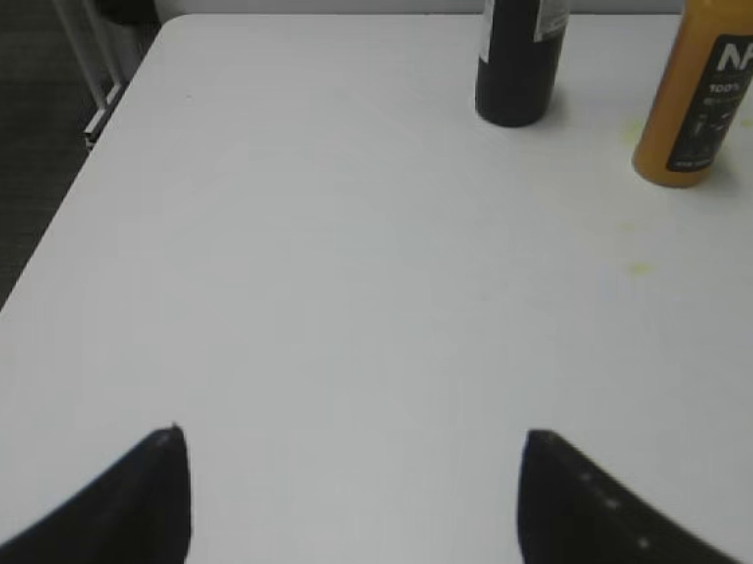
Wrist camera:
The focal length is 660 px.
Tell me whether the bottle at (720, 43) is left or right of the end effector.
right
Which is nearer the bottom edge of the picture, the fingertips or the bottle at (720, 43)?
the fingertips
